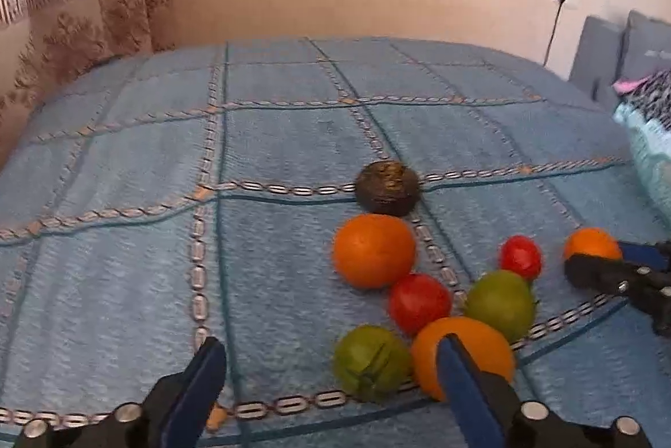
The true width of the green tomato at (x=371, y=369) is 30 mm.
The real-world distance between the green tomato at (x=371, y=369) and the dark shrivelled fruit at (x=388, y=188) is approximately 113 mm.
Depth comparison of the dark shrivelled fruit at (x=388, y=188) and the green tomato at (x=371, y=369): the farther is the dark shrivelled fruit.
